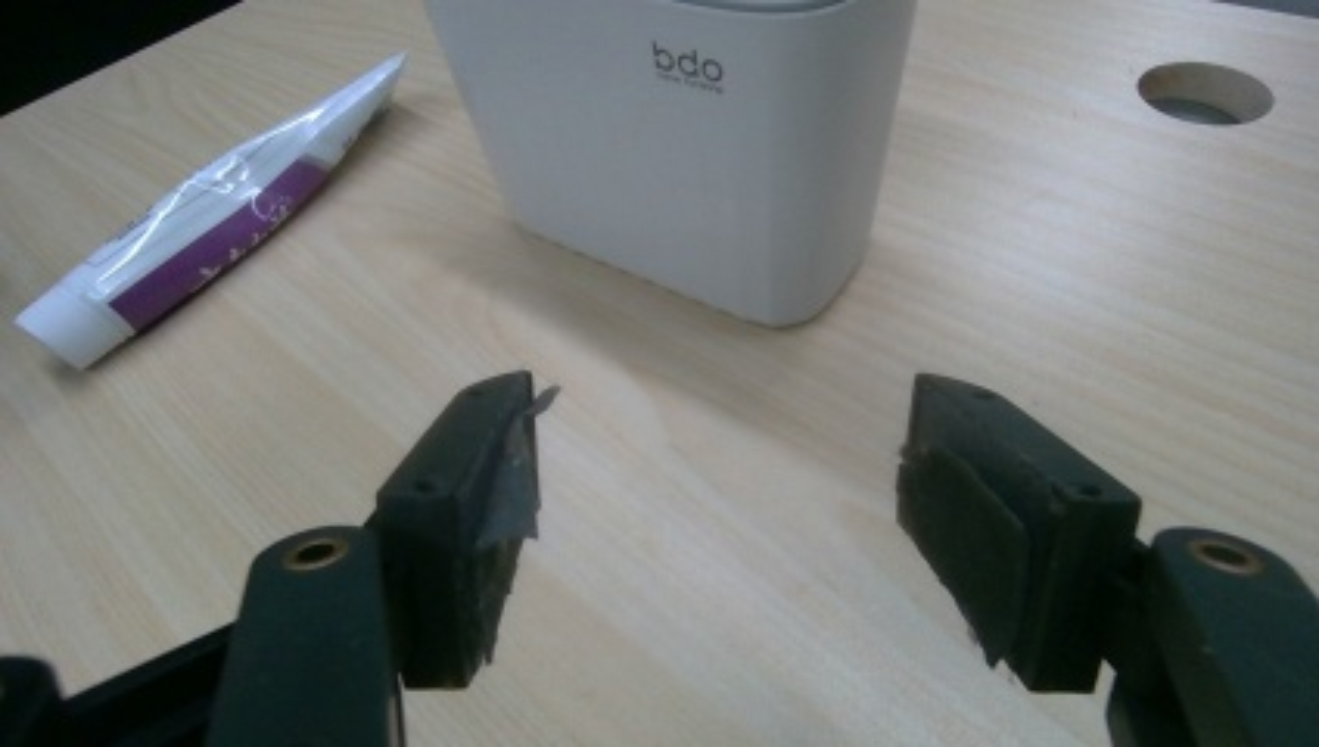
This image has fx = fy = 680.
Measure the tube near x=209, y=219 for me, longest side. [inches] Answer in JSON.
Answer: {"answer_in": 7.4}
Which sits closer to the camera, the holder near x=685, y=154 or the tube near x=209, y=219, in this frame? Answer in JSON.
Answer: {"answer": "holder"}
